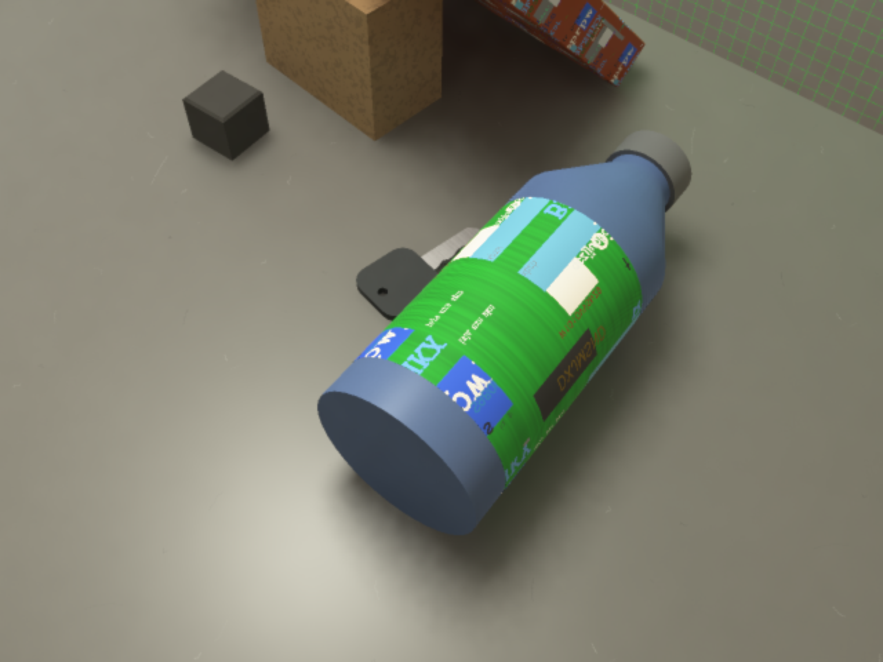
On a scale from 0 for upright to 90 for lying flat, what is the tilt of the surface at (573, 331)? Approximately 42 deg
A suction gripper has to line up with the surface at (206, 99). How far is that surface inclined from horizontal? Approximately 1 deg
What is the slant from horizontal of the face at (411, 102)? Approximately 90 deg
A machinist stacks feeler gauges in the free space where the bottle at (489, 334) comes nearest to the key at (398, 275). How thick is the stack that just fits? Approximately 2 cm
